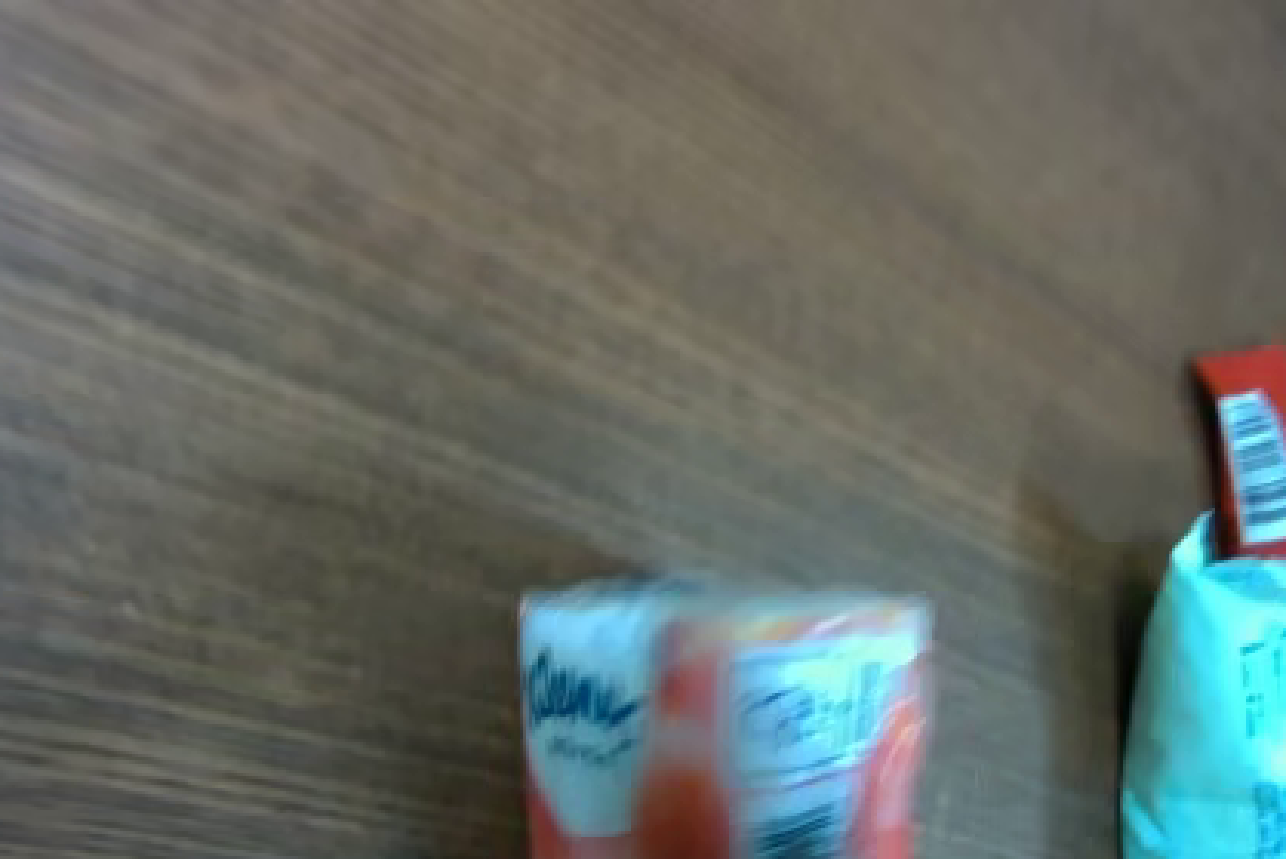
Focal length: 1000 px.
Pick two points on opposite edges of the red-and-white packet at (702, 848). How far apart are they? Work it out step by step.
Actual size ≈ 3.7 cm
Endpoints: (533, 848), (909, 848)
Apparent size = 909 - 533 = 376 px
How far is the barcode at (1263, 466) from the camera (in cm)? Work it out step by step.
Actual size ≈ 3.2 cm
Endpoints: (1249, 395), (1278, 540)
Apparent size = √((1278 - 1249)² + (540 - 395)²) = 148 px
Depth = focal length · actual size / apparent size = 1000 · 3.2 / 148 = 21.6 cm
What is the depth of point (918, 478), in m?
0.174
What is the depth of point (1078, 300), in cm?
19.7
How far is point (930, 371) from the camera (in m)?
0.175
